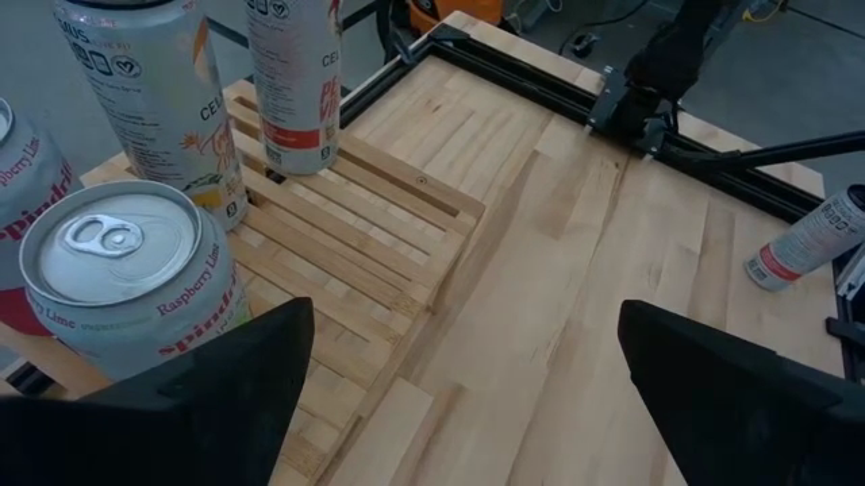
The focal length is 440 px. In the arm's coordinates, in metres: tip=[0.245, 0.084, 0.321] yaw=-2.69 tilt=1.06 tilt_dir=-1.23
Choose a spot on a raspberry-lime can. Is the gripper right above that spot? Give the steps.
Raspberry-lime can: at (129, 289)
Where the gripper would land: below the image
Offset right in the image: about -0.105 m
Offset up in the image: about 0.026 m
Image right, in the arm's axes = (cos(yaw), sin(yaw)) = (cos(-2.69), sin(-2.69)) = (-0.900, -0.436)
Image up, in the arm's axes = (-sin(yaw), cos(yaw)) = (0.436, -0.900)
Move = offset right * image right + offset up * image up = -0.105 * (-0.900, -0.436) + 0.026 * (0.436, -0.900) = (0.106, 0.022) m
Target = tip + move = (0.245, 0.084) + (0.106, 0.022) = (0.351, 0.106) m
Length of the move = sqrt(0.106^2 + 0.022^2) = 0.108 m
Lined up (within 0.02 m)? 0.108 >= 0.02, so no
